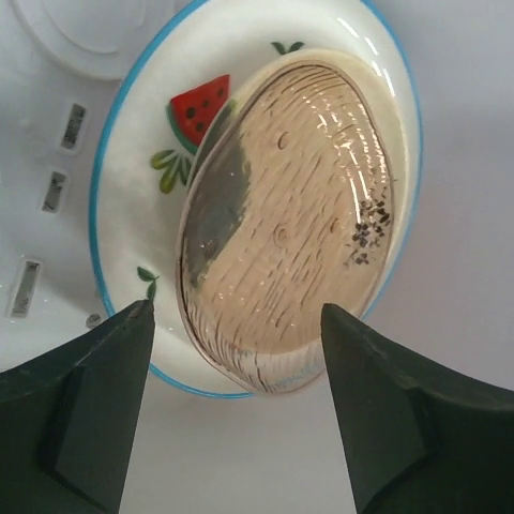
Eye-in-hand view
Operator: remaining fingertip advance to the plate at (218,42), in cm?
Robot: Roughly 8.6cm.
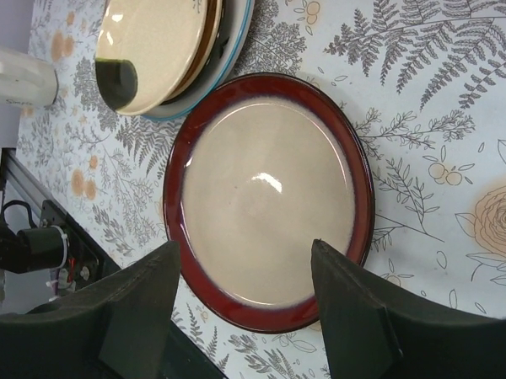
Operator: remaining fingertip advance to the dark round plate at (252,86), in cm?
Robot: Roughly 15.6cm.
